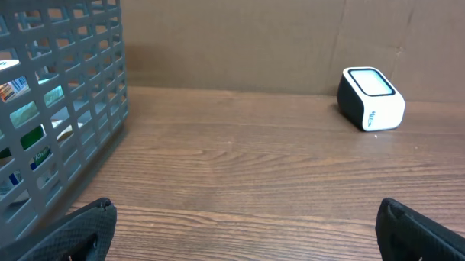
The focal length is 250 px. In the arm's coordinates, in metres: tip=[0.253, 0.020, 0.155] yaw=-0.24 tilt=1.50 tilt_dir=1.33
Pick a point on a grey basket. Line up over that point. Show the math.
Grey basket: pixel (60, 27)
Where the gripper would land: below the image
Error right in the image ≈ -0.173 m
Error up in the image ≈ 0.183 m
Image right, in the arm's axes = (cos(yaw), sin(yaw)) = (cos(-0.24), sin(-0.24)) = (0.971, -0.238)
Image up, in the arm's axes = (-sin(yaw), cos(yaw)) = (0.238, 0.971)
Move = error right × image right + error up × image up = -0.173 × (0.971, -0.238) + 0.183 × (0.238, 0.971) = (-0.124, 0.219) m
New position = tip + move = (0.253, 0.020) + (-0.124, 0.219) = (0.129, 0.239) m
Distance to move = √((-0.124)² + 0.219²) = 0.252 m
Already lined up (within 0.02 m)? 0.252 ≥ 0.02, so no
